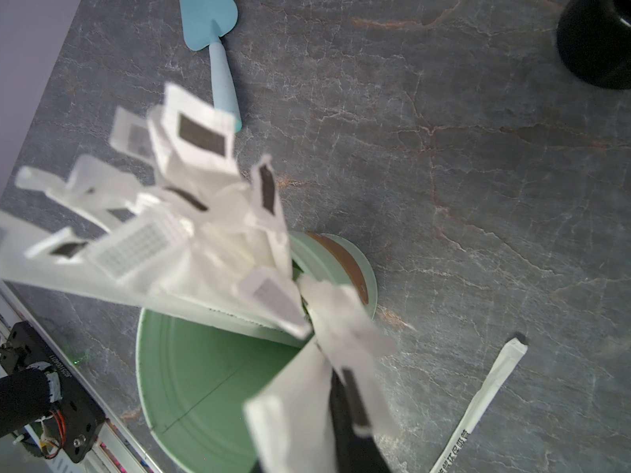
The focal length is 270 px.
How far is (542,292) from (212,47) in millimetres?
390

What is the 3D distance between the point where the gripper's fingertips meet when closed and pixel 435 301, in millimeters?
174

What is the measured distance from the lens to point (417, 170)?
0.241 m

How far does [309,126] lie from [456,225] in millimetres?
167

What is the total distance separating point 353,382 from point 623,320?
0.853ft

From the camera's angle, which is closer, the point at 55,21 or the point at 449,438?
the point at 449,438

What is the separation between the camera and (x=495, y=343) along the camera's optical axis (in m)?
0.221

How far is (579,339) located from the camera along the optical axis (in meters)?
0.205

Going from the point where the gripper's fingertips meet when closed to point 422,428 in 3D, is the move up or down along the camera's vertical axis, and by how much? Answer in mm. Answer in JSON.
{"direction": "down", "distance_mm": 109}

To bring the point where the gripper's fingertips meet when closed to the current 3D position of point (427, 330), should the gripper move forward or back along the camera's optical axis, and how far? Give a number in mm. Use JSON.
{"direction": "forward", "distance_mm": 140}

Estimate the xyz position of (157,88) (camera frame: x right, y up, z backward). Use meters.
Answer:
(-0.199, 0.175, -0.333)

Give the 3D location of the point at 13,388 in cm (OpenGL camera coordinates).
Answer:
(-36.5, -17.1, -32.9)

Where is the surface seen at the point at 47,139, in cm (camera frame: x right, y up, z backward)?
(-39.7, 13.4, -39.3)

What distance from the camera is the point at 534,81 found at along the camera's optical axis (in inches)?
8.49

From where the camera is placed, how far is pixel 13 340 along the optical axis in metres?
0.391

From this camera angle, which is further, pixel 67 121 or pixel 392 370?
pixel 67 121

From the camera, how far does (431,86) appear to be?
23.9 centimetres

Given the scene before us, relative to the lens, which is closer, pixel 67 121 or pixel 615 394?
pixel 615 394

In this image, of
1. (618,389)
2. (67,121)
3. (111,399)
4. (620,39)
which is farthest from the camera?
(67,121)

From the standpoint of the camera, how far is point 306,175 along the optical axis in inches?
10.73

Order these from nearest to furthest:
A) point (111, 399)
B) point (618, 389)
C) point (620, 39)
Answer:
point (620, 39)
point (618, 389)
point (111, 399)

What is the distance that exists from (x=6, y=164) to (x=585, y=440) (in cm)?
77.1

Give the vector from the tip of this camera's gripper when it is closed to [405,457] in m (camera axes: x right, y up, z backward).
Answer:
(0.078, -0.135, -0.143)

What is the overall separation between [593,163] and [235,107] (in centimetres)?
31.8

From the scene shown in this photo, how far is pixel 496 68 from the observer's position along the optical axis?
0.735 feet

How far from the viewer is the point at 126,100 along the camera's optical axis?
0.349 m

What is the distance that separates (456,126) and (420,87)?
0.048 m
